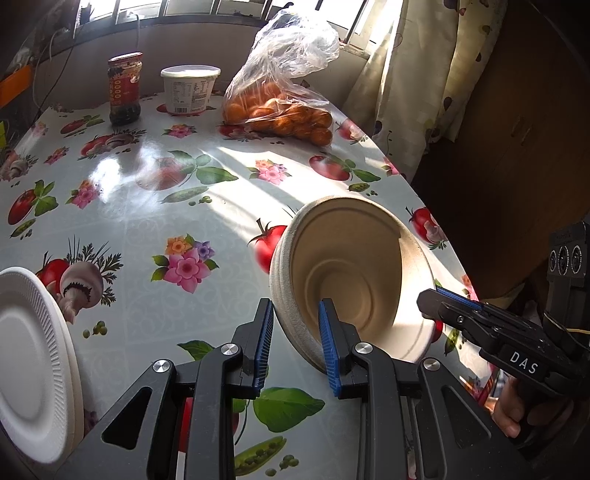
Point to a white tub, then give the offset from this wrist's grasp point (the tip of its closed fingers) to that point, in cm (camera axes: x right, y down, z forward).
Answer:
(190, 89), offset (-18.2, -31.6, 16.8)

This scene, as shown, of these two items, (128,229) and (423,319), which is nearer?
(423,319)

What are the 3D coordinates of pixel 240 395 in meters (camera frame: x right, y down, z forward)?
(-0.019, 0.053, 0.067)

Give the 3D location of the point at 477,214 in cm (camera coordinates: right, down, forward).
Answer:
(76.7, -14.0, 70.6)

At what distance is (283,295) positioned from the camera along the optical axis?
109 millimetres

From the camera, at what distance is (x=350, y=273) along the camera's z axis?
18.3 cm

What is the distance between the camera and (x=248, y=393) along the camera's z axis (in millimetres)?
67

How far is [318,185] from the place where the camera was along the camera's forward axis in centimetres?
30.2

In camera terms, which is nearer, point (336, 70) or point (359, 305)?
point (359, 305)

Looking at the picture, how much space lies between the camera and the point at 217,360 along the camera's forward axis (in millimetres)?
72

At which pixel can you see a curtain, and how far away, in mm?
[424, 74], 368 mm

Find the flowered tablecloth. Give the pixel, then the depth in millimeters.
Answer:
(148,207), 201 millimeters

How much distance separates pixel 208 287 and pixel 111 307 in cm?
8.8

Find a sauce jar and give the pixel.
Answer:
(124,91)

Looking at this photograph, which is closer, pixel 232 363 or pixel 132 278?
pixel 232 363

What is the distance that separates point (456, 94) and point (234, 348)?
103.6 centimetres

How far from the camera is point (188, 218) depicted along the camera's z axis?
20.8 centimetres

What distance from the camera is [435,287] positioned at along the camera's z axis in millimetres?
155

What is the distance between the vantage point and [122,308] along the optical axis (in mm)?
138

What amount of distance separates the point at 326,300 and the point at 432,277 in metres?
0.104

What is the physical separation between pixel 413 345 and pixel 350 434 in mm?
87
